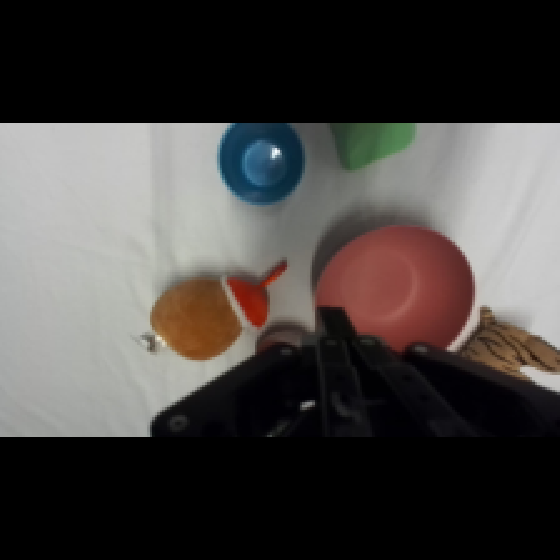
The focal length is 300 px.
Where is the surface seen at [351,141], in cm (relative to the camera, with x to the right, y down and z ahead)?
(7.2, -14.7, 31.0)

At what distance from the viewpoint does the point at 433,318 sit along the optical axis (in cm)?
37.6

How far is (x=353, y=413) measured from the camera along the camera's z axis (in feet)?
0.251

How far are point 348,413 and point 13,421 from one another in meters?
0.612

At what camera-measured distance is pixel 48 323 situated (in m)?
0.418

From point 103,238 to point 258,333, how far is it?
0.232 m

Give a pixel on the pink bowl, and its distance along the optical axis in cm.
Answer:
(398,286), 38.7 cm

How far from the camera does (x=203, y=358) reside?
354 millimetres

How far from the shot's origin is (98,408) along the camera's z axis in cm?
46.0

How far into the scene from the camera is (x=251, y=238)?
376mm

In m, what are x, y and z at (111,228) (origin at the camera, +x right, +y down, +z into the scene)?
(-0.211, -0.069, 0.376)

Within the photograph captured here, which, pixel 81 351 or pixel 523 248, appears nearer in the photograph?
pixel 523 248

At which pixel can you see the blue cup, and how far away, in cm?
[263, 161], 34.6 cm

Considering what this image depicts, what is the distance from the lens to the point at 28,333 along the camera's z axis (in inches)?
16.66

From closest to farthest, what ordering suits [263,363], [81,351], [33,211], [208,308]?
1. [263,363]
2. [208,308]
3. [33,211]
4. [81,351]

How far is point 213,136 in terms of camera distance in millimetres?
341

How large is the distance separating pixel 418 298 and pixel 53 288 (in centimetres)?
47.8

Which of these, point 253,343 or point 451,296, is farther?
point 253,343

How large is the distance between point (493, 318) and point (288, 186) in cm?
32.0
